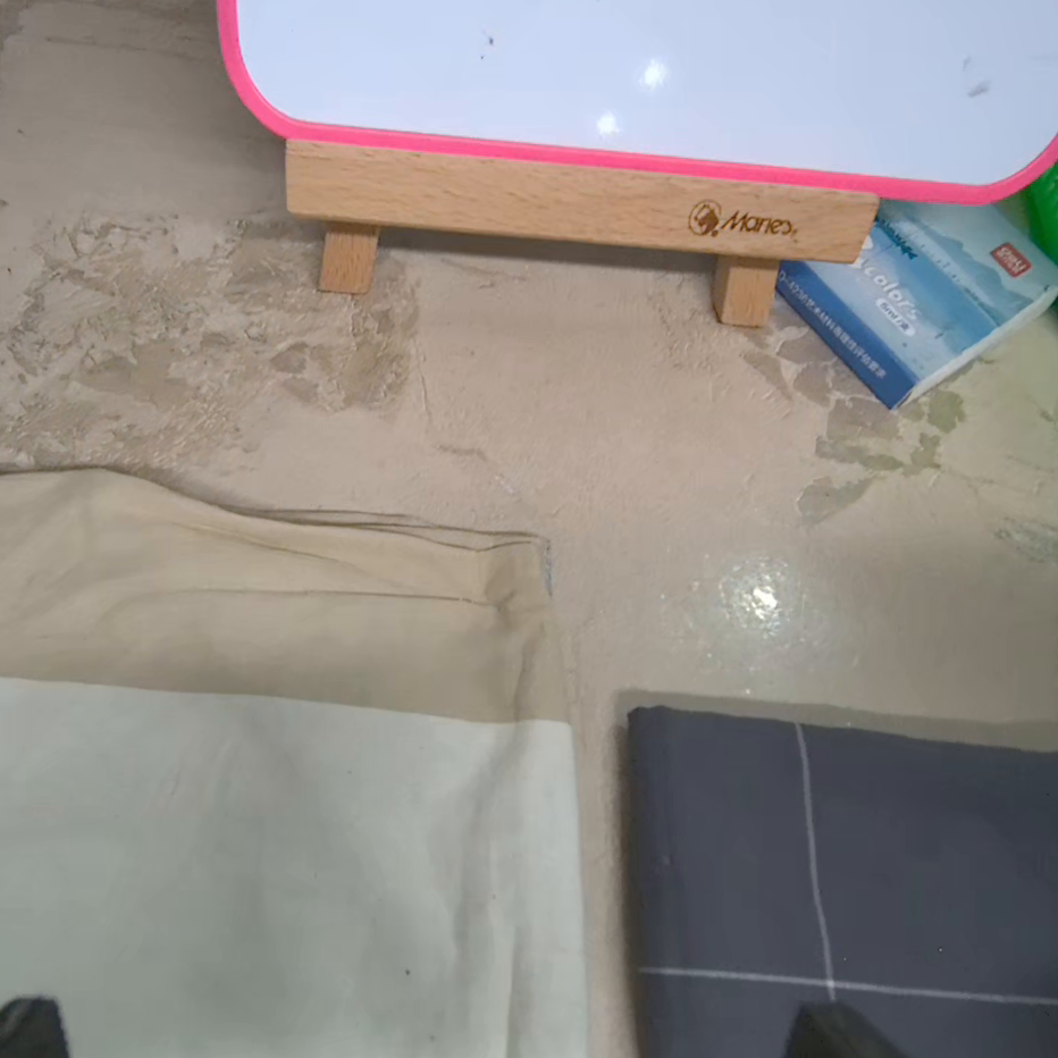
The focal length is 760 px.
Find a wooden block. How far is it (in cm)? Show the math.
Position in the image: (351, 184)
Opposite edges: (286, 178), (868, 230)
Size in the image = √((868 - 286)² + (230 - 178)²) = 584 px
Actual size ≈ 18.8 cm
Distance from the camera = focal length · actual size / size in the image = 760 · 18.8 / 584 = 24.5 cm
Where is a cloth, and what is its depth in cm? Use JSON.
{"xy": [177, 775], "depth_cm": 21.4}
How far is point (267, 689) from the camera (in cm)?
22.5
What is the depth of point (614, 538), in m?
0.257
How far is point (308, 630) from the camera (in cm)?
23.2
